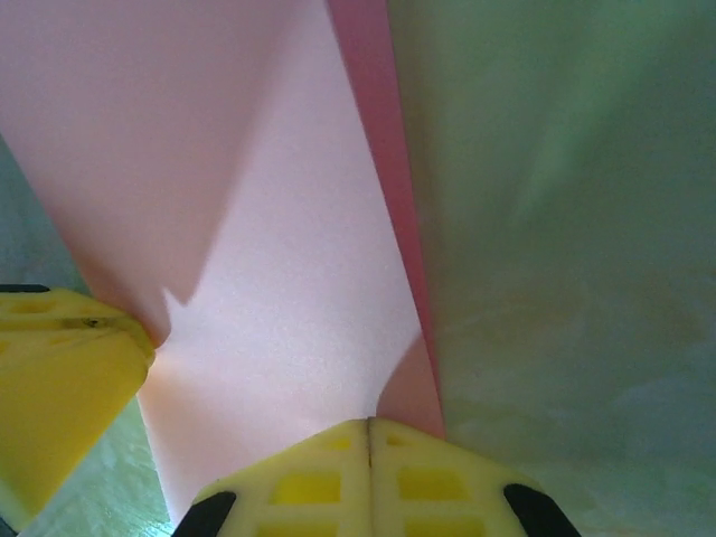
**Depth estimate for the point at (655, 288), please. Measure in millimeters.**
60 mm

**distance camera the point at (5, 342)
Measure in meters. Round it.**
0.09 m

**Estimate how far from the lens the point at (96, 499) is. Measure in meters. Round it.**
0.18 m

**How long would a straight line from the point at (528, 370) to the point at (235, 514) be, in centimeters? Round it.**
5 cm

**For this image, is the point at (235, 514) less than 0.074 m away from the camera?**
Yes

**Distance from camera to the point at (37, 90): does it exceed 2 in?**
Yes

